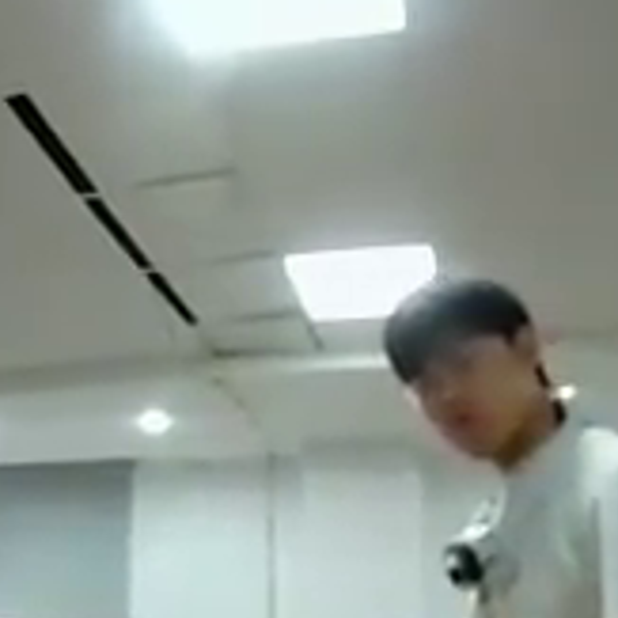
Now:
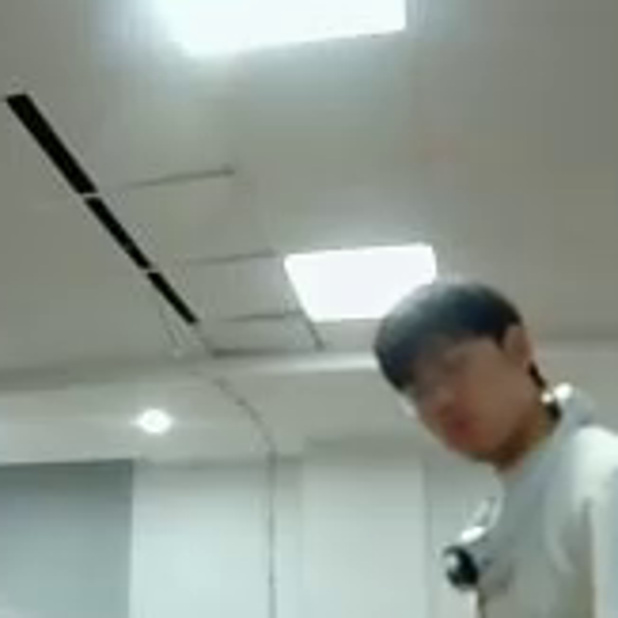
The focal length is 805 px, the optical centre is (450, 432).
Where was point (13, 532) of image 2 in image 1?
[12, 532]
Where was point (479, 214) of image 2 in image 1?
[476, 214]
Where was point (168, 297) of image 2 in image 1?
[168, 298]
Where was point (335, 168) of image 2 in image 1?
[334, 169]
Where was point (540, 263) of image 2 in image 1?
[537, 263]
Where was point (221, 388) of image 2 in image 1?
[220, 389]
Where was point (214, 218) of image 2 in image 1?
[213, 218]
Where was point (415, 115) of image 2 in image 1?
[414, 116]
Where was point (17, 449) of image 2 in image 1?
[16, 449]
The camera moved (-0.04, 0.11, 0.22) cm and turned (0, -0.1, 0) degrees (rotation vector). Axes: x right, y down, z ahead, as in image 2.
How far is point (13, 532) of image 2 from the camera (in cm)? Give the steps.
In image 1: (12, 532)
Lens distortion: too large to triangulate
Depth ≈ 532.1 cm
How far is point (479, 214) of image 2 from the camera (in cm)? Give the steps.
In image 1: (476, 214)
Lens distortion: too large to triangulate
Depth ≈ 284.8 cm
